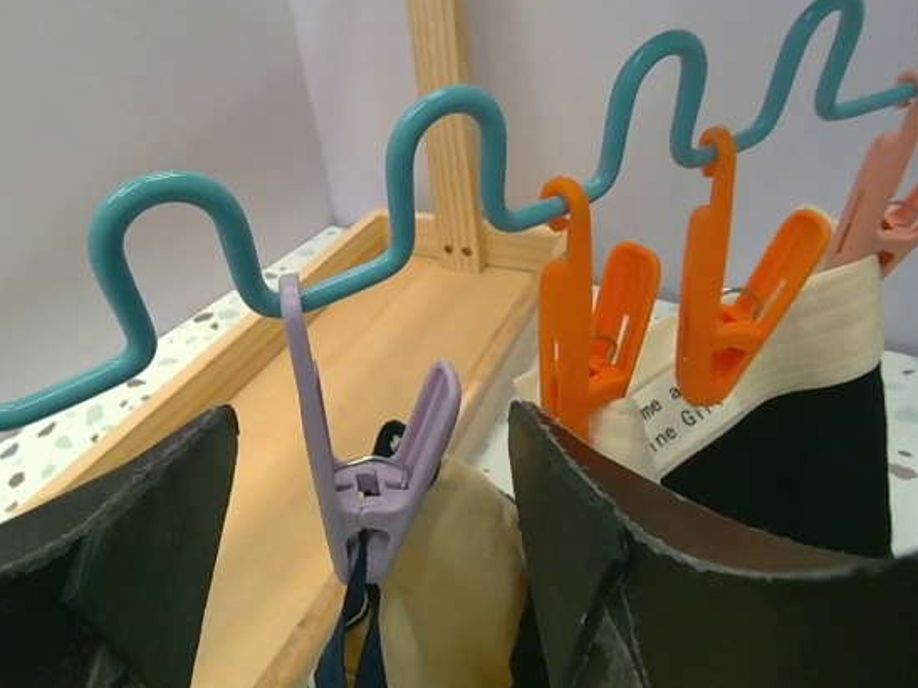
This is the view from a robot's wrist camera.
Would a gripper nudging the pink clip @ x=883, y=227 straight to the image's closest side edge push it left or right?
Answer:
right
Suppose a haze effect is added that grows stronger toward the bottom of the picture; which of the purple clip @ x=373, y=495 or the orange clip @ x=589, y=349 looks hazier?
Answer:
the purple clip
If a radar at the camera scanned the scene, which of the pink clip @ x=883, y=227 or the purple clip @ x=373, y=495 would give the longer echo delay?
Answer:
the pink clip
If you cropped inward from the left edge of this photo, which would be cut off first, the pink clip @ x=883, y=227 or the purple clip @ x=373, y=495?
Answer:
the purple clip
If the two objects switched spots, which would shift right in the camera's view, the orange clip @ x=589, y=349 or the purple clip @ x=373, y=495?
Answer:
the purple clip
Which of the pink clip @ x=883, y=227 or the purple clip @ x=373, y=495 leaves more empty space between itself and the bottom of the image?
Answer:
the pink clip
